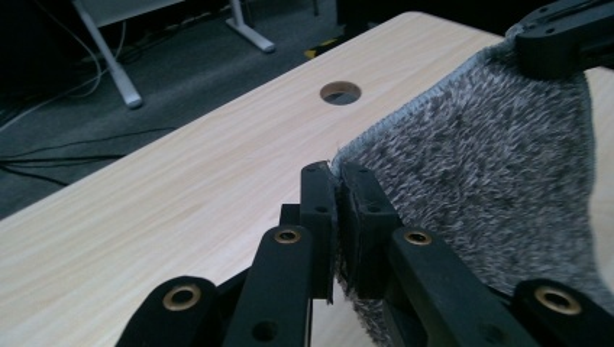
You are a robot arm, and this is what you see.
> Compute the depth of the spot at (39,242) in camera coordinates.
270mm
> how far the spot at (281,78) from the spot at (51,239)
299mm
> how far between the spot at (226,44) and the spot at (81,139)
966mm
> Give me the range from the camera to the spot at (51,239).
270mm
